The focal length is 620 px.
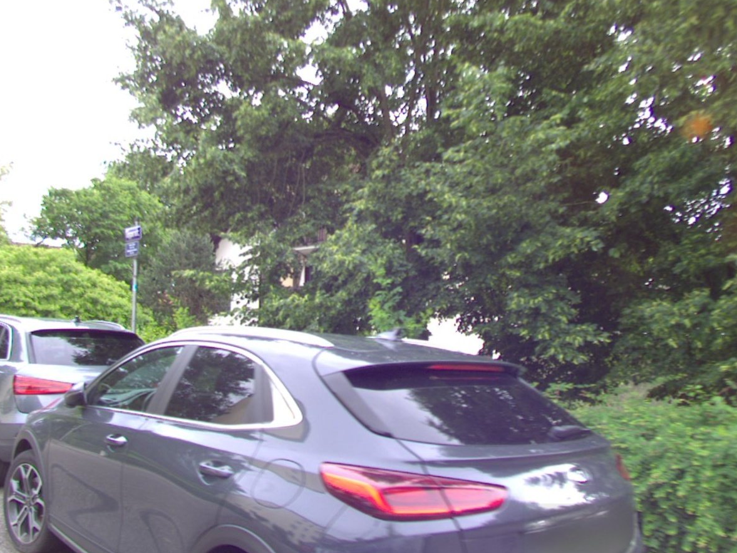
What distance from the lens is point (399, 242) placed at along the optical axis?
727cm

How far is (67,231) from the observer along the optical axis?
35605mm

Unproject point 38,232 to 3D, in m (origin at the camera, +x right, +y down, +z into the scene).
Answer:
(-20.60, -2.65, 38.53)

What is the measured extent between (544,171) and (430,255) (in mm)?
1643

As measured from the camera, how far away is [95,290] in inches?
827

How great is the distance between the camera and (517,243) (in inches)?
275

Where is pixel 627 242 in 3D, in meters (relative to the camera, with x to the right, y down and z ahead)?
(2.60, -0.33, 6.39)

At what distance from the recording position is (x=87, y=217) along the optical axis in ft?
127

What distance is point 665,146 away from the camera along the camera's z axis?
6330 millimetres

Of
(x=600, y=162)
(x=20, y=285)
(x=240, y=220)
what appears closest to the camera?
(x=600, y=162)

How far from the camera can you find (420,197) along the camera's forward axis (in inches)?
295

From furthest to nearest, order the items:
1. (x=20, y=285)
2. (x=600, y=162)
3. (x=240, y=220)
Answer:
(x=20, y=285) > (x=240, y=220) > (x=600, y=162)

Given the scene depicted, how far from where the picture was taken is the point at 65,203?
37.1 metres

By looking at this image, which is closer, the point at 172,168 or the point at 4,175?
the point at 172,168

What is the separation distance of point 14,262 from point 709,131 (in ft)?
70.3

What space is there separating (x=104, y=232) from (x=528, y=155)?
35593 mm

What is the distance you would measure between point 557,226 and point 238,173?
13.2ft

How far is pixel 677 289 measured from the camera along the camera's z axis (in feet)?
21.5

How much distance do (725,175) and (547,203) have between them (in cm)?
149

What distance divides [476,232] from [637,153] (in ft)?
5.98

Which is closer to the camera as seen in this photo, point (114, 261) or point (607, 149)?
point (607, 149)

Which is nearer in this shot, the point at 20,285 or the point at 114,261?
the point at 20,285

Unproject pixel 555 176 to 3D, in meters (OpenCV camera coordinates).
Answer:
(1.97, -1.01, 6.70)
